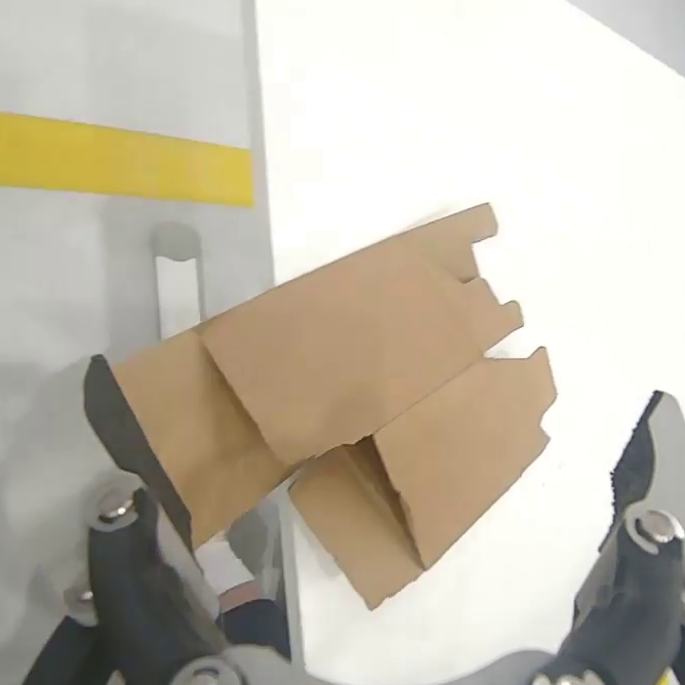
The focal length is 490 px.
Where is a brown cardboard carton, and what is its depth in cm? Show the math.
Position in the image: (360, 367)
Opposite edges: (279, 287), (402, 586)
Apparent span = sqrt((402 - 279)**2 + (586 - 287)**2) = 323 px
Real span ~ 15.1 cm
Distance from the camera = focal length * real span / apparent span = 490 * 15.1 / 323 = 22.9 cm
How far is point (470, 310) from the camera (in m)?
0.27
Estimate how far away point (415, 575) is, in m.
0.24
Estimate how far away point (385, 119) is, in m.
0.25
